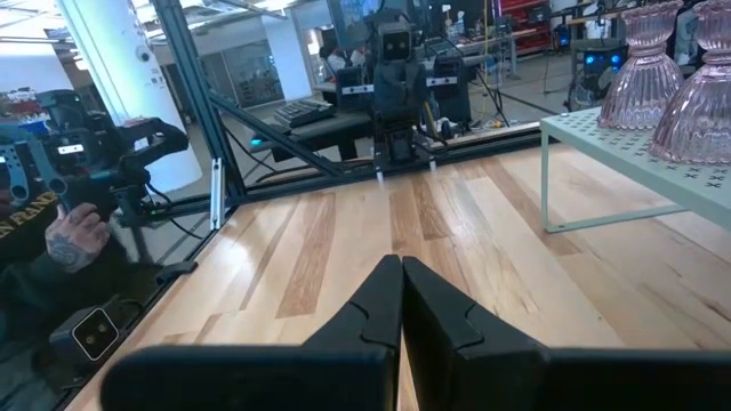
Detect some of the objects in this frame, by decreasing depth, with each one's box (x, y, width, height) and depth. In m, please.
1. black keyboard: [274, 99, 62, 29], 1.178 m
2. pink glass goblet: [597, 0, 86, 129], 0.303 m
3. pink glass goblet: [650, 0, 81, 164], 0.230 m
4. light green metal rack: [540, 108, 191, 125], 0.200 m

